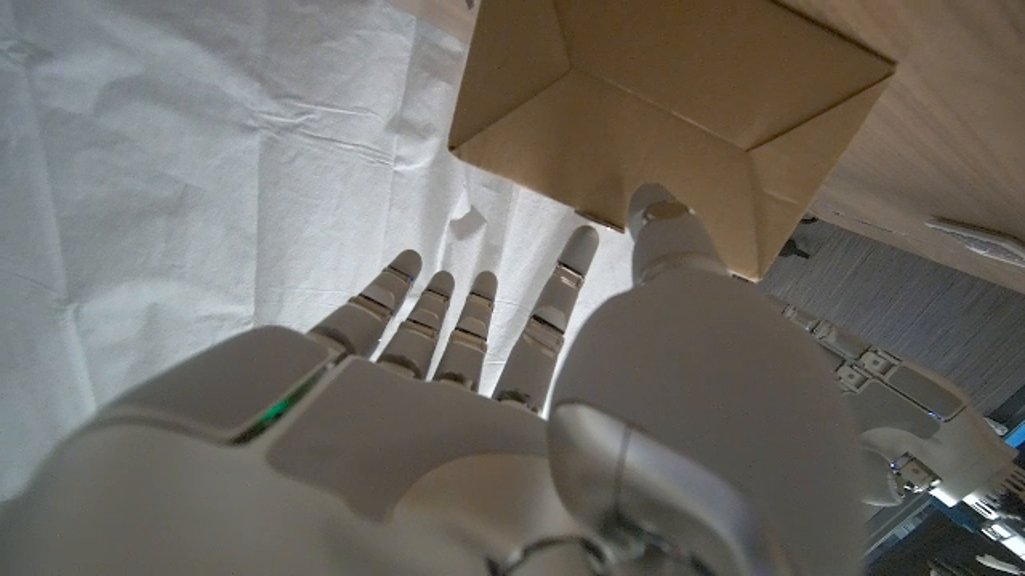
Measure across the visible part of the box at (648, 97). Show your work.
Physical size ≈ 14.7 cm
Endpoints: (474, 31), (832, 167)
Apparent size = sqrt((832 - 474)^2 + (167 - 31)^2) = 383 px
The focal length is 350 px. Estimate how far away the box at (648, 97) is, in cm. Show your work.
Distance = focal length * physical size / apparent size = 350 * 14.7 / 383 = 13.4 cm
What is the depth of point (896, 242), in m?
0.560
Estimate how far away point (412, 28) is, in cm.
49.4
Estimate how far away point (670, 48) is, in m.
0.128
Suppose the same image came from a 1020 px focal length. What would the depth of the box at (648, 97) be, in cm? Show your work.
Distance = focal length * physical size / apparent size = 1020 * 14.7 / 383 = 39.1 cm
